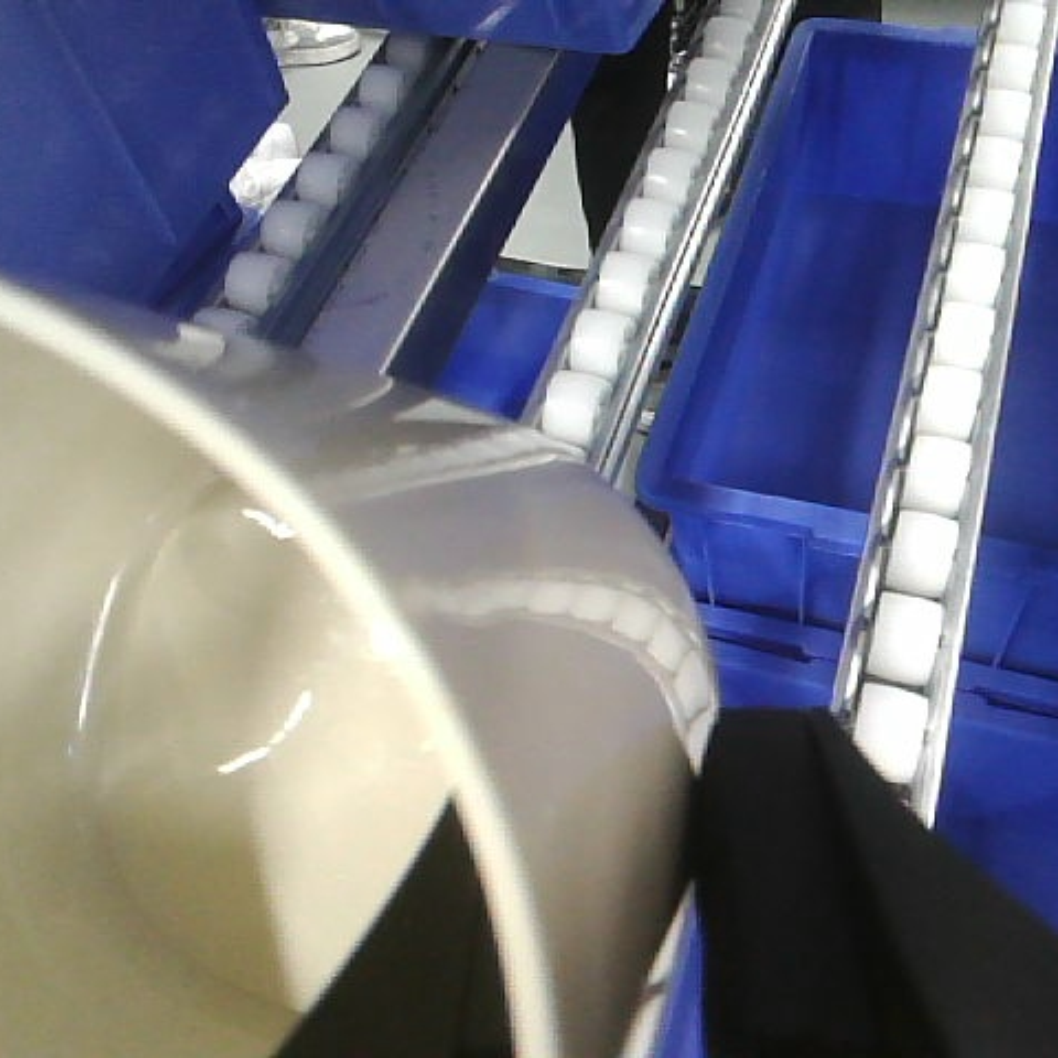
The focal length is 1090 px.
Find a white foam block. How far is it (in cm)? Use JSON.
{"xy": [891, 717], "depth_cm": 37.1}
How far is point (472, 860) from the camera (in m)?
0.08
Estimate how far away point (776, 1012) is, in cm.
7.6
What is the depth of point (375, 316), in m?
0.43
